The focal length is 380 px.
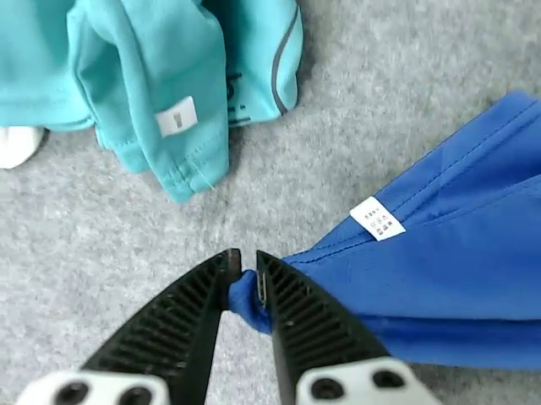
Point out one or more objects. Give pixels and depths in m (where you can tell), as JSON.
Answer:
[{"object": "blue shirt", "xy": [439, 279]}, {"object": "teal shirt", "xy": [160, 83], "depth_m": 0.148}, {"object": "small white label", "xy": [377, 218]}]

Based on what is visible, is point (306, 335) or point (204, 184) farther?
point (204, 184)

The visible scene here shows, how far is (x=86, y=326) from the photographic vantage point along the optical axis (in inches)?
8.61

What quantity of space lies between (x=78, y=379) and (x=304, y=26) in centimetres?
17.2

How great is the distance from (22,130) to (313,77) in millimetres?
158

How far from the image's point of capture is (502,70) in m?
0.177

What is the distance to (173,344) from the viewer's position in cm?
8.8

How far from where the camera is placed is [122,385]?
7.4 cm

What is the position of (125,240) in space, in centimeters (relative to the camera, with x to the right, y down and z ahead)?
(-7.4, 2.4, 21.1)

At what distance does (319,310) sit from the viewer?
100mm

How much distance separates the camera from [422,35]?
0.590 feet

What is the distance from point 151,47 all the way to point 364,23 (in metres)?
0.104

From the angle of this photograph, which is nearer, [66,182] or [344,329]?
[344,329]

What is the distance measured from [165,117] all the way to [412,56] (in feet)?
0.387

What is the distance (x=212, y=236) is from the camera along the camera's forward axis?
7.96 inches

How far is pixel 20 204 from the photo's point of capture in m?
0.219

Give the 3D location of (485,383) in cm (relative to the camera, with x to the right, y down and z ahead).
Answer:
(11.2, 9.2, 19.1)
